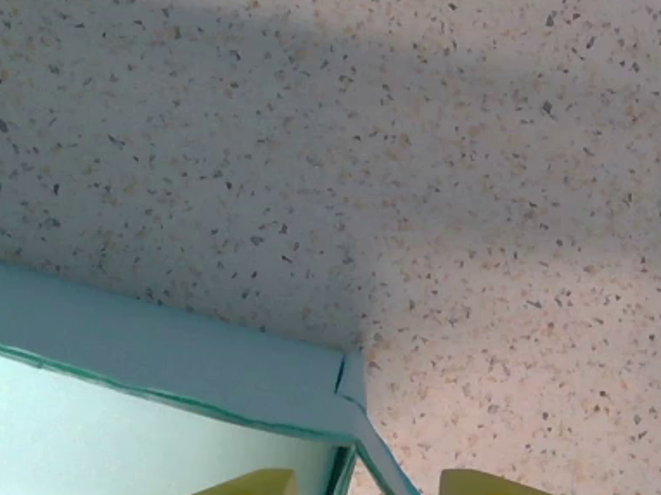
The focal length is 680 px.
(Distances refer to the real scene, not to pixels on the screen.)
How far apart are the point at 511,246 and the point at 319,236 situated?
0.066 meters

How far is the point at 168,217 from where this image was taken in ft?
0.771

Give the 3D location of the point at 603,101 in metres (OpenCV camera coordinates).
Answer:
(0.096, -0.051, 0.233)

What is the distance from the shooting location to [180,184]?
0.236 metres

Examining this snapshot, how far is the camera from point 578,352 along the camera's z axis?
0.744 ft

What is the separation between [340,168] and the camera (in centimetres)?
23.4

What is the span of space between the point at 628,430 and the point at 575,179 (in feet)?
0.287

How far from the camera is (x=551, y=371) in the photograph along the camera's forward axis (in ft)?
0.744

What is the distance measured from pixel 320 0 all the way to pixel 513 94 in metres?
0.075

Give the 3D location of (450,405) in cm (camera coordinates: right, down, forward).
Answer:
(4.1, 5.3, 22.7)

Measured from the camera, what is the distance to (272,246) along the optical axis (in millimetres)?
233

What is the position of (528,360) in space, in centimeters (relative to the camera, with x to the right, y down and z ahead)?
(6.7, 3.8, 22.7)

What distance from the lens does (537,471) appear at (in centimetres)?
22.4

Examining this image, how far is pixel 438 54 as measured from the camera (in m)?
0.236

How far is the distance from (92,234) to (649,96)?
20.0cm

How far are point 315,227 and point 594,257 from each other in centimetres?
9.6

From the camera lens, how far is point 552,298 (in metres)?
0.229

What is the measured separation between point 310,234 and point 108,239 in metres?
0.069
